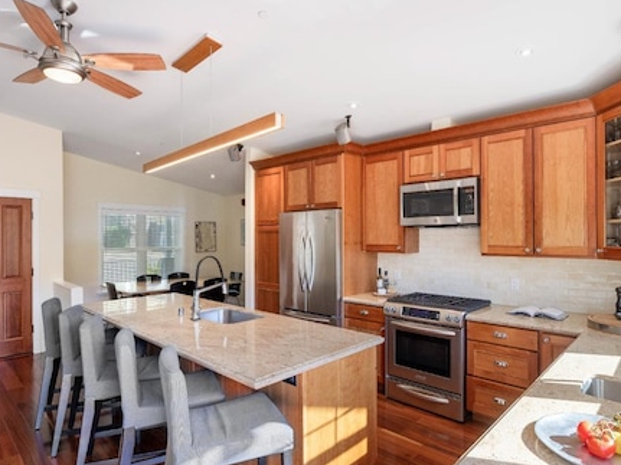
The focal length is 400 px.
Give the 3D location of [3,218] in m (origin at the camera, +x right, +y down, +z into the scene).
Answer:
(-3.67, -0.17, 5.01)

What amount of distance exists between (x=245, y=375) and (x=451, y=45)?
2.24m

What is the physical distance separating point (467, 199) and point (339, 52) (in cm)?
159

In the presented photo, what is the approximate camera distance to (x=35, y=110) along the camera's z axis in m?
4.66

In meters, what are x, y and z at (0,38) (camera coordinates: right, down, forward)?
(-2.13, -1.34, 2.89)

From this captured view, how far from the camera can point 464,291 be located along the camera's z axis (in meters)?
3.69

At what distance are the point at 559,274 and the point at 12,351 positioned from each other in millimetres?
6018

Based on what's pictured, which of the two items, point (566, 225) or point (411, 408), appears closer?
point (566, 225)

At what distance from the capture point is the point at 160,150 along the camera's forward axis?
585 cm

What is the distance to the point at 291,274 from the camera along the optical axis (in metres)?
4.45

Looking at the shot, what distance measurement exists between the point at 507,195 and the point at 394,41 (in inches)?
59.6

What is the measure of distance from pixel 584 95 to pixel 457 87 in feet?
3.08

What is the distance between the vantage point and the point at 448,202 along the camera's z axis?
345 centimetres

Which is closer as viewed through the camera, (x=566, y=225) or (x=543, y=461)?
(x=543, y=461)

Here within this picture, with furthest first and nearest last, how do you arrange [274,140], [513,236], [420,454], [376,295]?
[274,140]
[376,295]
[513,236]
[420,454]

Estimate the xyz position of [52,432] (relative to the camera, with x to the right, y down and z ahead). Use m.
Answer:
(-1.87, 1.46, 3.02)

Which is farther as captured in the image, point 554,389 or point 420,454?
point 420,454

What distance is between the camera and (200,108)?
13.4 feet

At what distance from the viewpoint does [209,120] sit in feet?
14.3

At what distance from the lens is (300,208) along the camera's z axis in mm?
4494

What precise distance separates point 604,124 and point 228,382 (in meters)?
2.94

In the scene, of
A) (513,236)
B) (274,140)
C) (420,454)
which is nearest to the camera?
(420,454)

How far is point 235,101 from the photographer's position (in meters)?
3.79
